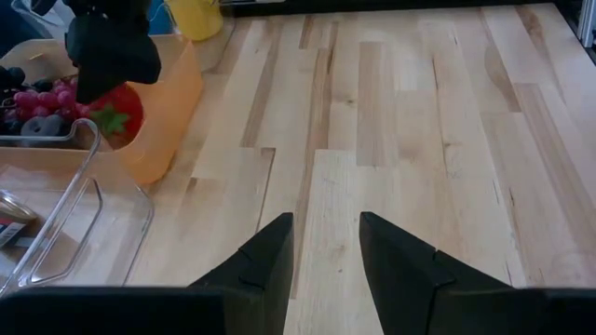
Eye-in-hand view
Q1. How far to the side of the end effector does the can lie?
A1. 275 millimetres to the left, roughly.

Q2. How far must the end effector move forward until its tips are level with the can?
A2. It's 149 millimetres.

